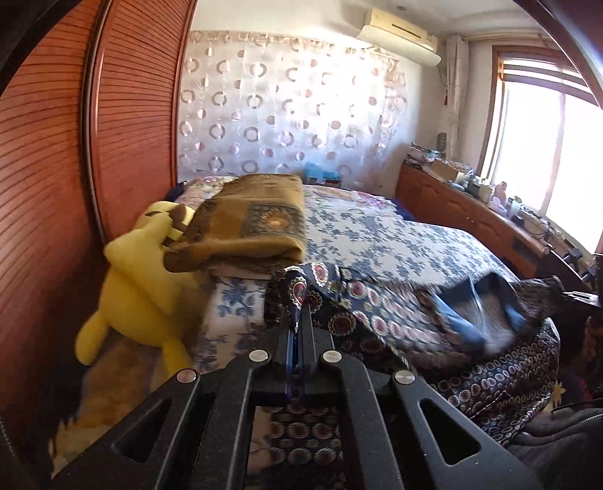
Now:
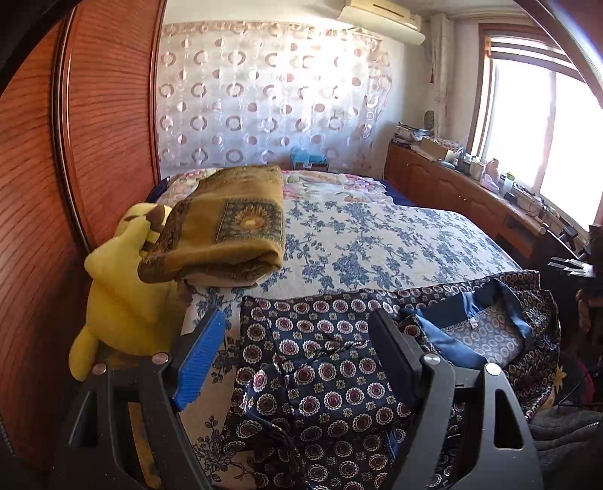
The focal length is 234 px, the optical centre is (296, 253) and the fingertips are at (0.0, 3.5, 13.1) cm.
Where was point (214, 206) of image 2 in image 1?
[240, 206]
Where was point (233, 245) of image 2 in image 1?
[259, 241]
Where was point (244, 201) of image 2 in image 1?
[269, 204]
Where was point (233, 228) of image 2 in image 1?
[259, 226]
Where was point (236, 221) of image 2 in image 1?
[262, 220]
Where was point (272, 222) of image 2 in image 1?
[295, 224]
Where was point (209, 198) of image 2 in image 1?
[235, 199]
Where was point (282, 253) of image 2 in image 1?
[304, 251]
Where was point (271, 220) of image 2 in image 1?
[295, 222]
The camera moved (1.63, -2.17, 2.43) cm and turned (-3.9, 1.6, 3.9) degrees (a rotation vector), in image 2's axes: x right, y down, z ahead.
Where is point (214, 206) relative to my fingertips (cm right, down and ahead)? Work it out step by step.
Match in image 1: (240, 206)
Lens distortion: too large to triangulate
Depth ≈ 31.1 cm
Right of the camera ≈ -11.6 cm
Down from the camera ≈ -6.6 cm
From the fingertips = (right, down, depth) - fingertips = (-11.6, -6.6, 31.1) - (0.0, 3.5, 13.1) = (-11.6, -10.1, 18.0) cm
Between the fingers? no
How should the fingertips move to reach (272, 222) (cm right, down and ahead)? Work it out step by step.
Match in image 1: (295, 224)
Lens distortion: small
With the camera's turn undone = (295, 224) rotated by (3.9, -1.6, -3.9) degrees = (286, 208)
Shift in x = 286 - 272 = 14 px
Pixels from centre = 286 - 296 = -10 px
Depth = (focal length * move right - pixels from centre * move ahead) / shift = (234 * 1.63 - (-10) * 2.43) / 14 = (381.42 - (-24.3)) / 14 = 405.72 / 14 = 29.0 cm
Right of the camera = (x - centre x) * depth / focal length = (272 - 296) * 29.0 / 234 = -3.0 cm
Down from the camera = (y - centre y) * depth / focal length = (222 - 253) * 29.0 / 234 = -3.8 cm
From the fingertips = (right, down, depth) - fingertips = (-3.0, -3.8, 29.0) - (0.0, 3.5, 13.1) = (-3.0, -7.3, 15.9) cm
Between the fingers? no
